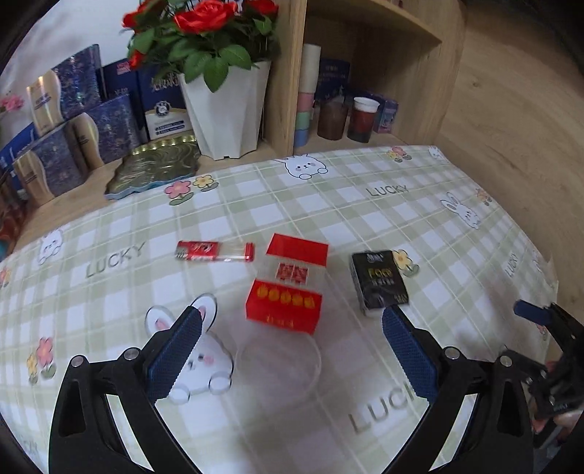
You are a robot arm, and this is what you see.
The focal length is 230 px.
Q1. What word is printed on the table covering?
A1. The word LUCKY is printed on it.

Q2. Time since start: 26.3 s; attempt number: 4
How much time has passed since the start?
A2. 26.3 seconds have passed since the start.

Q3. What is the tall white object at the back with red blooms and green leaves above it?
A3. It is a flower pot or vase.

Q4. what depth is the spot at pixel column 214, row 252 at
[millimetres] Digits only.
A4. 220

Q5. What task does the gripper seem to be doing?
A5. Reaching to pick up a small pack

